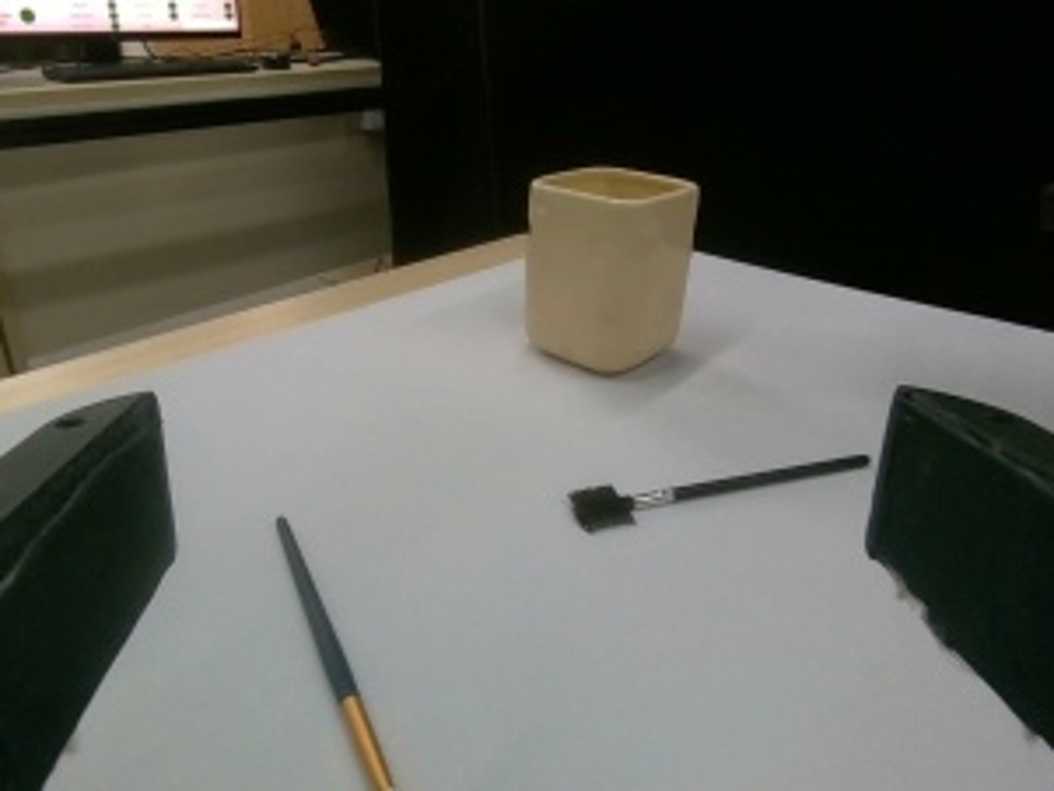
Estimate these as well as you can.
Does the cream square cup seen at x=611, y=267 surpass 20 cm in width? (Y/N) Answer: N
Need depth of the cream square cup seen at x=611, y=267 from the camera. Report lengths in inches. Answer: Around 17.1 in
